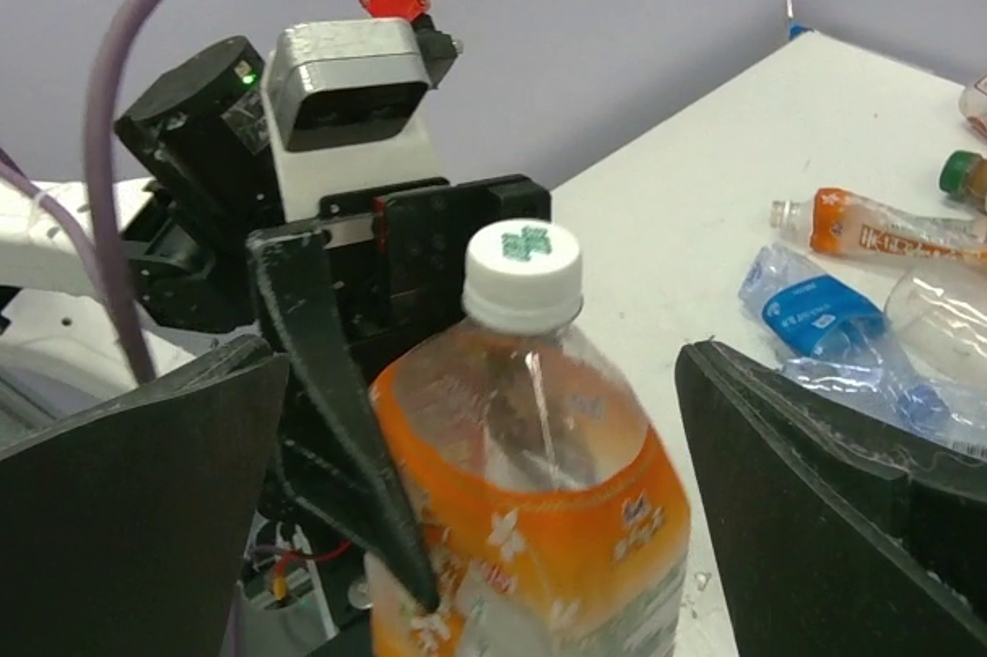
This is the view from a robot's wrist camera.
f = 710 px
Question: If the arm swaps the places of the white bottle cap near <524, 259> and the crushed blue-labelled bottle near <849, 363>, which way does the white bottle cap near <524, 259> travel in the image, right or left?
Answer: right

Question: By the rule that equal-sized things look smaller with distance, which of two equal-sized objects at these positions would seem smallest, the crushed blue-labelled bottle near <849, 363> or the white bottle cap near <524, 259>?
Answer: the crushed blue-labelled bottle

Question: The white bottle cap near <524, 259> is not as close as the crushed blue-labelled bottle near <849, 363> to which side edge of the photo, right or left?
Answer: right

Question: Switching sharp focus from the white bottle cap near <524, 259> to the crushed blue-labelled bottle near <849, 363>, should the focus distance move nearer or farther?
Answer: farther

